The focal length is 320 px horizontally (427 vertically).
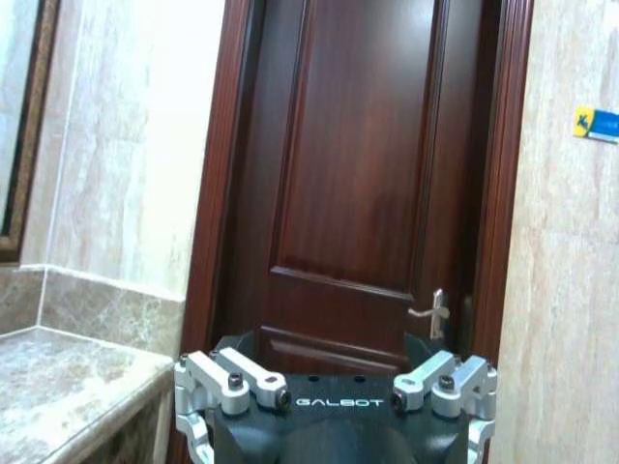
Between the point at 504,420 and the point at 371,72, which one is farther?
the point at 371,72

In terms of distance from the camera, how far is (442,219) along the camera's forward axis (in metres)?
0.93

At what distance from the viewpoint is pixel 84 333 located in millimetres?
799

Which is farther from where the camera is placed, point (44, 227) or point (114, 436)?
point (44, 227)

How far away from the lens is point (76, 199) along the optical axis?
83.8cm

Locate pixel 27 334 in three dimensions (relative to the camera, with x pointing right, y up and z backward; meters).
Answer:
(-0.673, -0.175, -0.747)

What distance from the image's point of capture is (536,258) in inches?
32.72

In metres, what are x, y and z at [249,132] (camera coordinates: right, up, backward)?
(-0.186, 0.229, -0.930)

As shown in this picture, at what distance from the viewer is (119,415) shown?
0.56 m

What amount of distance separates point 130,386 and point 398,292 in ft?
2.27

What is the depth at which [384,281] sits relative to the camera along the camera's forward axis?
92.3 cm

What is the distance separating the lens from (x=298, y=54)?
0.96 metres

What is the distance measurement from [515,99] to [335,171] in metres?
0.50

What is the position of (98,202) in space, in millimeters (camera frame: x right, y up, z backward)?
(-569, 68, -838)

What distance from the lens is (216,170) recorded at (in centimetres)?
82.8

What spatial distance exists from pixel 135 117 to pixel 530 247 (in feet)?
3.58

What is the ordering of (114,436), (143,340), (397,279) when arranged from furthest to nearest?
(397,279) → (143,340) → (114,436)

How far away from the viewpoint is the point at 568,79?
854 mm

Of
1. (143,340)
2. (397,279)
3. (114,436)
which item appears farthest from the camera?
(397,279)

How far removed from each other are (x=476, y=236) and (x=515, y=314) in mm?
179

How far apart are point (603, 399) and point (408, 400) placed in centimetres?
102.2

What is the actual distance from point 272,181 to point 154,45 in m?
0.42

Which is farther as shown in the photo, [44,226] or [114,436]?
[44,226]
